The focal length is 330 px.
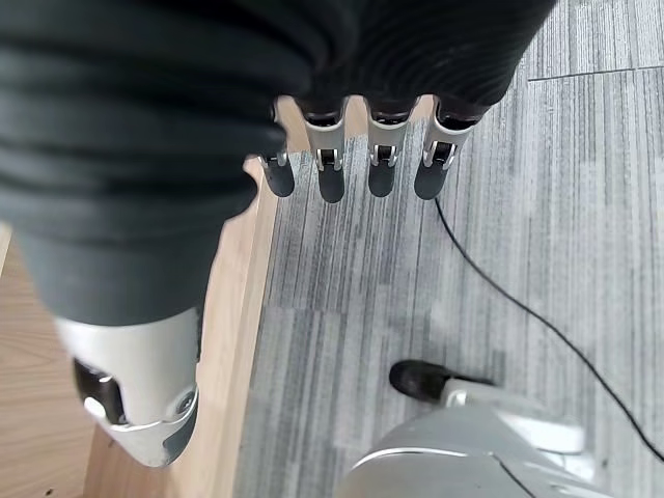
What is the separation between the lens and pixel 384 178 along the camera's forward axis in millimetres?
175

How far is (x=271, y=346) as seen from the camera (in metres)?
0.72

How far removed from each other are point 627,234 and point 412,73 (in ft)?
2.18

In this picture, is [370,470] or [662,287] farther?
[662,287]

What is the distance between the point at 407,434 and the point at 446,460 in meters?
0.06

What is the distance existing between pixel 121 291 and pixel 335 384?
0.64 m

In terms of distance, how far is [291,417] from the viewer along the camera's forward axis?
671 millimetres

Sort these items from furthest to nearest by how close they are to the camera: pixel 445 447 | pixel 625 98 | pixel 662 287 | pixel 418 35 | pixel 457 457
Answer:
pixel 625 98 → pixel 662 287 → pixel 445 447 → pixel 457 457 → pixel 418 35

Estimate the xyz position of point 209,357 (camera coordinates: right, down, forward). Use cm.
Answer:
(-22.2, 19.7, 69.0)

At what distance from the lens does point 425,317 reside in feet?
2.01

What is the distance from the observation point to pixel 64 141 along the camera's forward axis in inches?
1.79

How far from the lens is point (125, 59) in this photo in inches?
1.70

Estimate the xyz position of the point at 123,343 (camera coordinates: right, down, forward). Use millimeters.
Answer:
(-39, 16, 67)

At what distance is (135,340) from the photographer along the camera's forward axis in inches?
2.66

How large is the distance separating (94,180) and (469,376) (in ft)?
2.08

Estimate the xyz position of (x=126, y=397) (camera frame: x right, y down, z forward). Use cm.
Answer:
(-4.2, 3.0, 7.4)

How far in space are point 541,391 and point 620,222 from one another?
1.000 feet

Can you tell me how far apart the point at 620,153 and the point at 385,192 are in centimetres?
61.9

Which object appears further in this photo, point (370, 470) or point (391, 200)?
point (391, 200)

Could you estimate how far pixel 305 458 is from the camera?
644 mm

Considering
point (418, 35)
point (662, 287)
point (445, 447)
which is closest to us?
point (418, 35)

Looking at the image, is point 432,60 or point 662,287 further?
point 662,287

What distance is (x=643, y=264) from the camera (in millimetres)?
513
